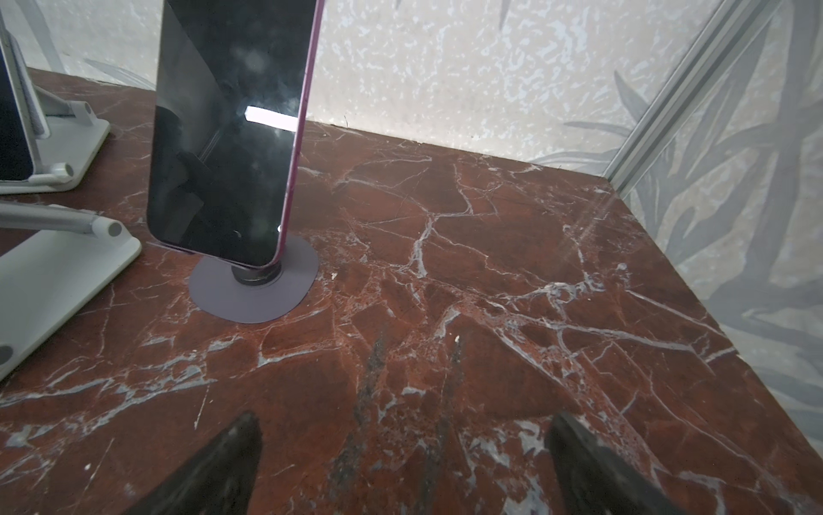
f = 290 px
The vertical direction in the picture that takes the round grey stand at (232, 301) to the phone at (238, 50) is up.
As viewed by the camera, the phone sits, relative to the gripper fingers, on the left.
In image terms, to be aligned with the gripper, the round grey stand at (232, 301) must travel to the right.
